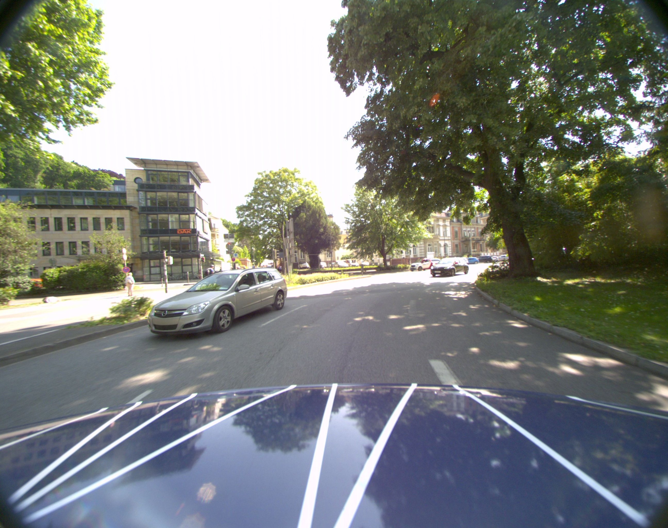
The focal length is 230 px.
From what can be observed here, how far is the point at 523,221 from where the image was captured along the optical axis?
394 inches

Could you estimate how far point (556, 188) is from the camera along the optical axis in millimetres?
16374

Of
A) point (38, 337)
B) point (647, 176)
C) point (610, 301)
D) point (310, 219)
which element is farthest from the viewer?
point (310, 219)

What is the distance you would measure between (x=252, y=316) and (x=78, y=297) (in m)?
22.5

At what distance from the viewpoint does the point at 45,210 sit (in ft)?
103

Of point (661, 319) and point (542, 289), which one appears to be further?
point (542, 289)

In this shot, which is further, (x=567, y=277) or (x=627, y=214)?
(x=567, y=277)

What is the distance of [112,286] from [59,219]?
2067cm

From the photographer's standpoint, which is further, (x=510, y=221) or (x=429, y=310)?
(x=510, y=221)

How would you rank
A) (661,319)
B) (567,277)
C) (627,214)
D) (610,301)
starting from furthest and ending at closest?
(567,277), (627,214), (610,301), (661,319)

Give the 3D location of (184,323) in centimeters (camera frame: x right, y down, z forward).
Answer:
(-320, 120, 498)

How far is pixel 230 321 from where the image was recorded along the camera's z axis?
580cm

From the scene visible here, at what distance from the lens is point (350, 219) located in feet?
114

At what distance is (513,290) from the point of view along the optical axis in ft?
30.4

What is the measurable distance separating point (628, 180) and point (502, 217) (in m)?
3.60

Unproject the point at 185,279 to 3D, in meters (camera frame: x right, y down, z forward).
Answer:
(-22.42, 1.87, 35.05)

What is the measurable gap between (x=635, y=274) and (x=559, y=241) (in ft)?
13.6

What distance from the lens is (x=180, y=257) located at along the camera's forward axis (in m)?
34.9

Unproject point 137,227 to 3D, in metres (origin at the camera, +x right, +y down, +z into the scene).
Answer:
(-29.39, -5.78, 34.79)

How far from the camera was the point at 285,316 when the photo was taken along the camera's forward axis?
25.1 ft

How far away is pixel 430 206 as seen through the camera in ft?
50.7

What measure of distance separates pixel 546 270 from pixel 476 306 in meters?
9.55

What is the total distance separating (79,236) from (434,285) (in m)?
45.3
